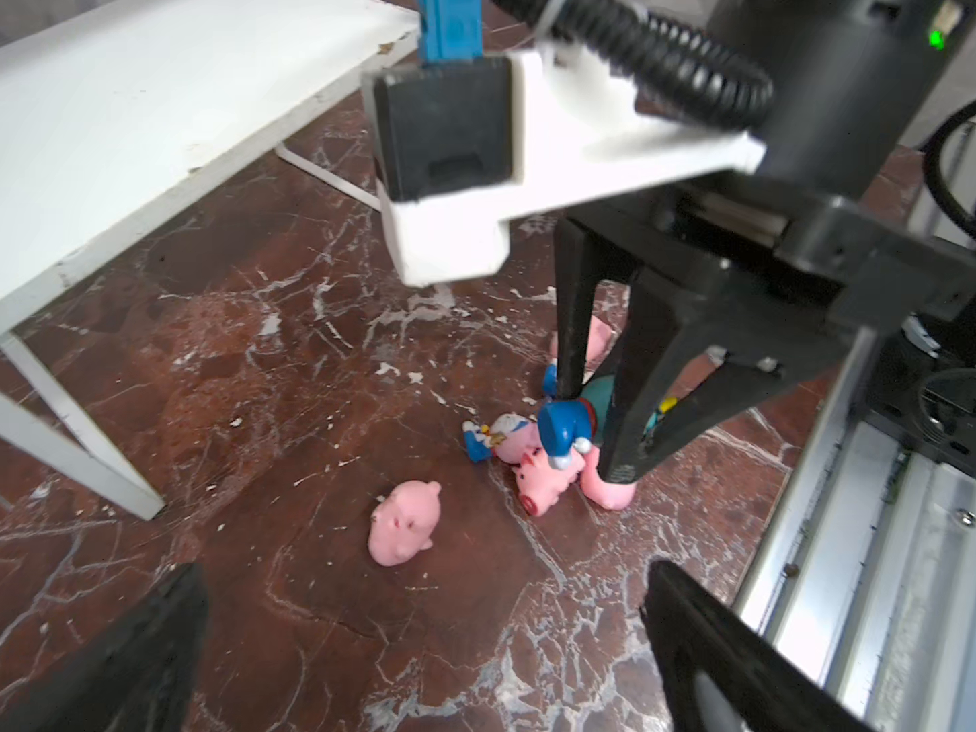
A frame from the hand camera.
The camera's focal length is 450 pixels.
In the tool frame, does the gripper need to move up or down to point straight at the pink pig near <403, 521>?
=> down
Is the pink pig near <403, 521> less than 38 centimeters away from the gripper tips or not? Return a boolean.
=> true
